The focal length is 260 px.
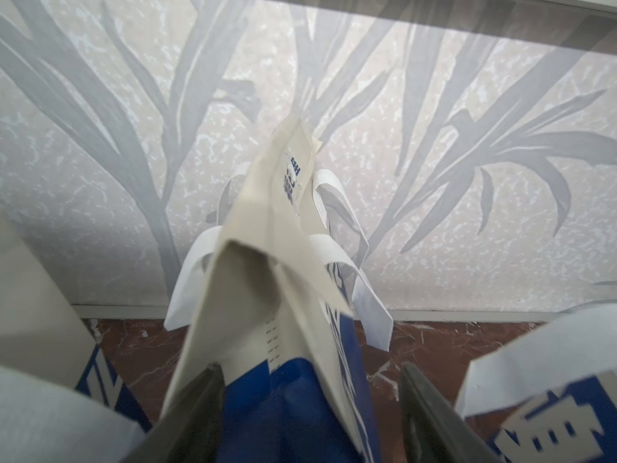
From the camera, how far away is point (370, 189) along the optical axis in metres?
0.339

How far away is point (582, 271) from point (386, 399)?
41.8 cm

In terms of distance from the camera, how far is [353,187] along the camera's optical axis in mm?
336

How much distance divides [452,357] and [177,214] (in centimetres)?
40.6

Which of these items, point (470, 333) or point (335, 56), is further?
point (470, 333)

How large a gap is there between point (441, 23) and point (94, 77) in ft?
1.145

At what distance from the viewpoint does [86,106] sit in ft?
0.885

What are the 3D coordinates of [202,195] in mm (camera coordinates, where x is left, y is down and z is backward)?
(131, -43, -324)

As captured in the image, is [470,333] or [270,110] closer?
[270,110]

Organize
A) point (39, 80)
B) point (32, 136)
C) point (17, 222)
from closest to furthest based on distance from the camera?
point (39, 80) → point (32, 136) → point (17, 222)

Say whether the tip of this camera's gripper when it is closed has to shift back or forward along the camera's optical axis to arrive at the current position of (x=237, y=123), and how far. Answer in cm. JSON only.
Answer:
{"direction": "forward", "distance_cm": 19.3}

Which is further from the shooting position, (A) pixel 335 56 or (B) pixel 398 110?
(B) pixel 398 110

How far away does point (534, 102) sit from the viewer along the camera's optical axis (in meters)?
0.301

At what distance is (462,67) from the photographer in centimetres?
27.8

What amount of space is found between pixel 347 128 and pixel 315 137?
3.9 centimetres

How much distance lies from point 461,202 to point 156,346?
0.437 meters

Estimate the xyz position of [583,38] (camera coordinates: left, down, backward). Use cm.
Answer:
(-29.3, -19.2, -27.1)

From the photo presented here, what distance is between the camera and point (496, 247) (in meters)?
0.398

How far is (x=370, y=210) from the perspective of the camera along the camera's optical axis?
353 mm

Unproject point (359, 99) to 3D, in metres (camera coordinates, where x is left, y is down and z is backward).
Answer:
(-0.057, -0.137, -0.286)

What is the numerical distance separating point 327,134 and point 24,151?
0.333 m

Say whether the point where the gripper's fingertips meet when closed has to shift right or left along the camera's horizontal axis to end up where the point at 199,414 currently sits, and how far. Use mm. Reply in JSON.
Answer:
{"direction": "left", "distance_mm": 33}

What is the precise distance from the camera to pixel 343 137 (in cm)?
30.5

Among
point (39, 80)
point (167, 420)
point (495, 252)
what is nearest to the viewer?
point (167, 420)

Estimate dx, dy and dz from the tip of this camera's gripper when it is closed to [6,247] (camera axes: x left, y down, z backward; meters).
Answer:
(0.100, -0.045, 0.010)

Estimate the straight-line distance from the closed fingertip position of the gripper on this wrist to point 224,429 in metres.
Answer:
0.038

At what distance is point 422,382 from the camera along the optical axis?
0.081 m
